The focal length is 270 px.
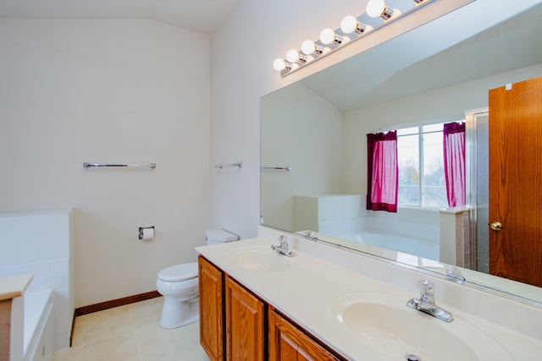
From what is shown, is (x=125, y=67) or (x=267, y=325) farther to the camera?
(x=125, y=67)

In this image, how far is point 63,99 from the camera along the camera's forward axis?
7.79 ft

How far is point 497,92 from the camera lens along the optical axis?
897mm

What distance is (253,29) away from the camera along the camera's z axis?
222 cm

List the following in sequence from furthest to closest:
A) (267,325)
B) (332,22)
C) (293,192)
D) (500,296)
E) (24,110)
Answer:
(24,110) > (293,192) > (332,22) > (267,325) > (500,296)

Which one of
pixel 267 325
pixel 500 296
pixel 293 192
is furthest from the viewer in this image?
pixel 293 192

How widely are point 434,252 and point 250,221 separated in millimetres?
1495

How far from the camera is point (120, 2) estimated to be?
2.25m

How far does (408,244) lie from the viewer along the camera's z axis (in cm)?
114

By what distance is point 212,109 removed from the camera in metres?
3.02

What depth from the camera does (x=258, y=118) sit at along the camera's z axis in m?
2.17

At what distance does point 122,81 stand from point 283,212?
2.08 m

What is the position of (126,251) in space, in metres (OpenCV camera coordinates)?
(-1.45, 0.71, 2.67)

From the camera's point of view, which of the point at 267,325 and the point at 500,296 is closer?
the point at 500,296

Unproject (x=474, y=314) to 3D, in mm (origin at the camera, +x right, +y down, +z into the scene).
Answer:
(678, 448, 884)

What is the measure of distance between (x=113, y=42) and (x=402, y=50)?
2.61 meters

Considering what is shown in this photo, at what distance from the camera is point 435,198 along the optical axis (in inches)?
42.1

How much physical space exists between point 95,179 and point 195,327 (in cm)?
164

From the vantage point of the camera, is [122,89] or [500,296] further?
[122,89]

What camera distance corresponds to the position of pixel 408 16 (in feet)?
3.71

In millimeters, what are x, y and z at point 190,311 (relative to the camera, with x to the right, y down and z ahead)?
(-737, 1197, 2424)

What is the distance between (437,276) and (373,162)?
583 mm

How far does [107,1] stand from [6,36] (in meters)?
0.88
